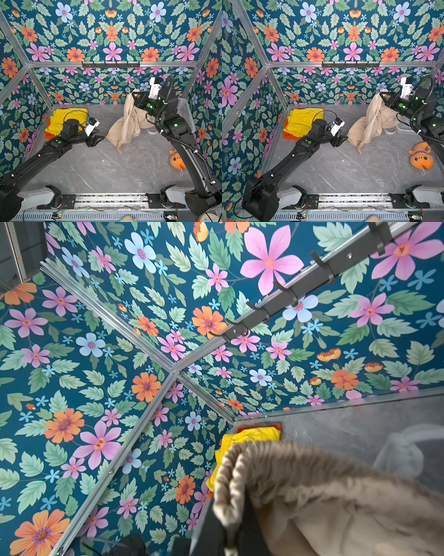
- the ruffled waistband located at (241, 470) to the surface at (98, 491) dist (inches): 28.9
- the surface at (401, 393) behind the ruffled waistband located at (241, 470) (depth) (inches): 16.1
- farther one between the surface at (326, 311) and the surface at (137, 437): surface at (137, 437)
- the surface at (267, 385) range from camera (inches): 28.3
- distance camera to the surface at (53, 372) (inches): 25.1
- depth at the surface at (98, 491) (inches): 24.7
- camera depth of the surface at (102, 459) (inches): 26.5
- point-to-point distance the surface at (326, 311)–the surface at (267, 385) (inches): 13.3
